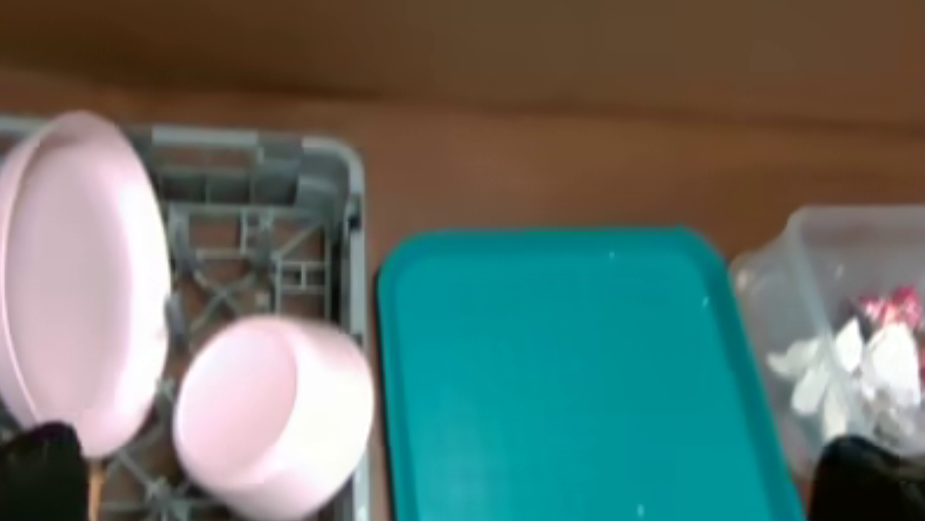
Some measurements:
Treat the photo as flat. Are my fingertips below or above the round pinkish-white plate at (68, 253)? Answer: Below
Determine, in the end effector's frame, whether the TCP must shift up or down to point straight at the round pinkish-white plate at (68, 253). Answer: Down
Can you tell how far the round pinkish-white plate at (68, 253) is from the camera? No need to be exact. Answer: Approximately 43 centimeters
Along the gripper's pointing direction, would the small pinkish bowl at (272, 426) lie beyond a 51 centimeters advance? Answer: No
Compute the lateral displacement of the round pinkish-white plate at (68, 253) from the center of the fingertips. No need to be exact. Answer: Left 22 centimeters
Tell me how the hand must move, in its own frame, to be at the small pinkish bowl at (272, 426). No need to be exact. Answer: Left 10 centimeters, then down 21 centimeters, then forward 24 centimeters
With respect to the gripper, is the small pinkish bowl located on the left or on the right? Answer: Left
